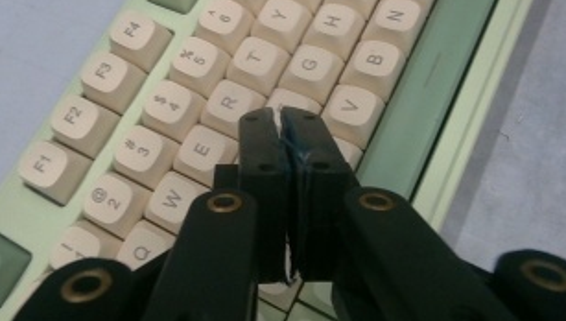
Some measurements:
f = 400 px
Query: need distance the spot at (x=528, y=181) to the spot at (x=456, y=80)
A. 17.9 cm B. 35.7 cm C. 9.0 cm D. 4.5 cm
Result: D
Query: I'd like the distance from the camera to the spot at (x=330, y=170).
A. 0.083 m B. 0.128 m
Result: A
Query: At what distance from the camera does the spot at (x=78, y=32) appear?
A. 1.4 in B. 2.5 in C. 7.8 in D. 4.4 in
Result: C
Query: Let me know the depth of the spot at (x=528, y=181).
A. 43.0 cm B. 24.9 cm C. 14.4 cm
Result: C
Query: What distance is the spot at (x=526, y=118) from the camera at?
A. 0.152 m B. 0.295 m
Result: A
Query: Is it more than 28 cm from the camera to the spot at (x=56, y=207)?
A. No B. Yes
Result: A
